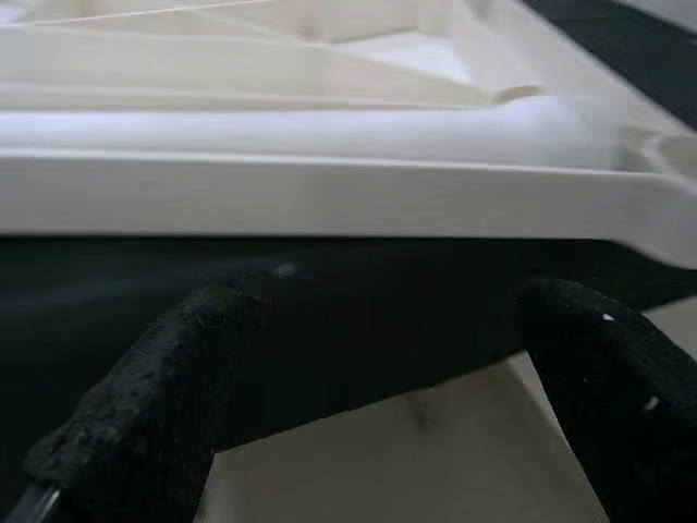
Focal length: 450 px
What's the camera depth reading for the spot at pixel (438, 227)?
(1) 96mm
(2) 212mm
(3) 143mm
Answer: 3
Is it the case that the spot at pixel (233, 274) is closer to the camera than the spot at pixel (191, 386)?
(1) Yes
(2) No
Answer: 2
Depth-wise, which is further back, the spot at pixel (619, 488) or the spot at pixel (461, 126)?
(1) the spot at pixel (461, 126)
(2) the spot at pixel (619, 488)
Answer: 1
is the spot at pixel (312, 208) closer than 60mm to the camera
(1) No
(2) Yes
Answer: 1
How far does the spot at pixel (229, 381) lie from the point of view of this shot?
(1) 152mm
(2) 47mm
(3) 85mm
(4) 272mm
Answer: 3
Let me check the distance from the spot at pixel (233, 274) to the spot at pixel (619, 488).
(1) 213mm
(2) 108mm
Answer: 2
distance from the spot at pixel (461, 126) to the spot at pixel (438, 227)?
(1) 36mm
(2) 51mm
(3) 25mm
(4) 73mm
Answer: 1
